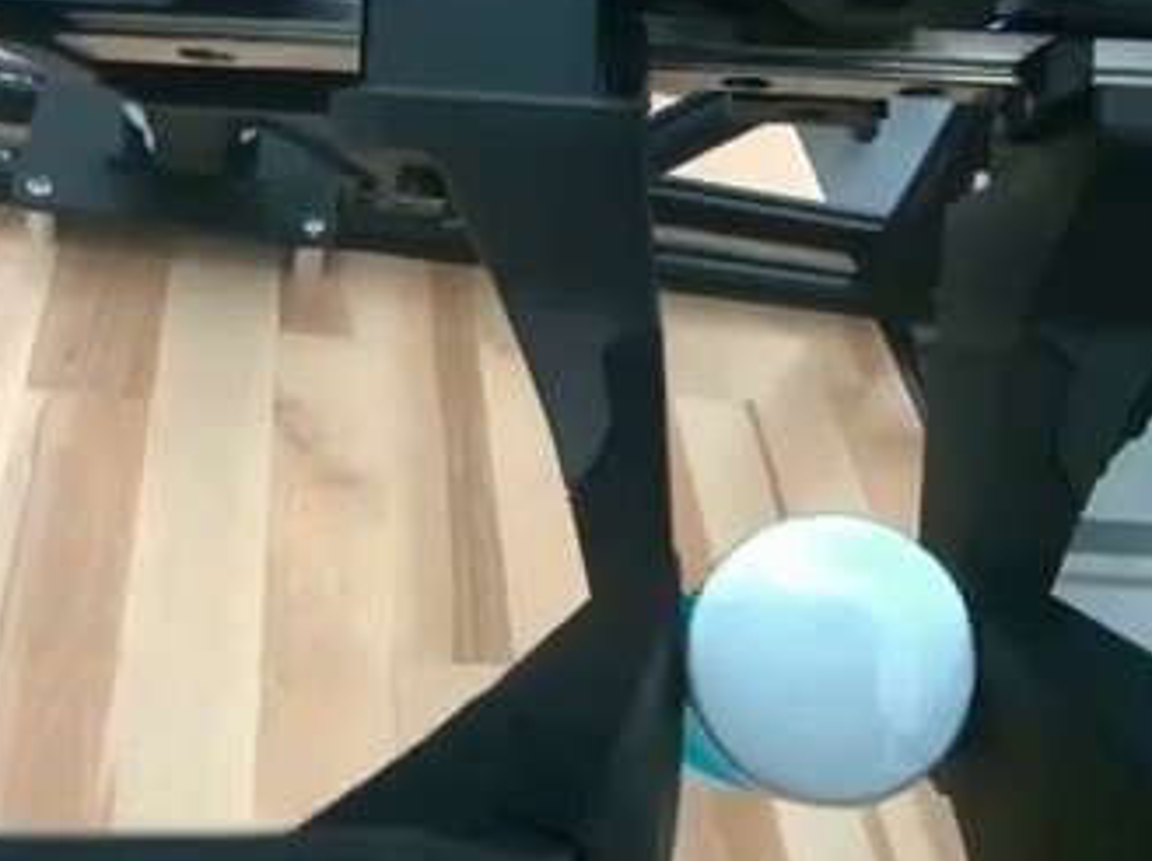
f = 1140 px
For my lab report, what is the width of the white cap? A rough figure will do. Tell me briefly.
Edge to edge, the white cap spans 22 mm.
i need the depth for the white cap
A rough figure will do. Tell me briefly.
The range from the camera to the white cap is 88 mm.
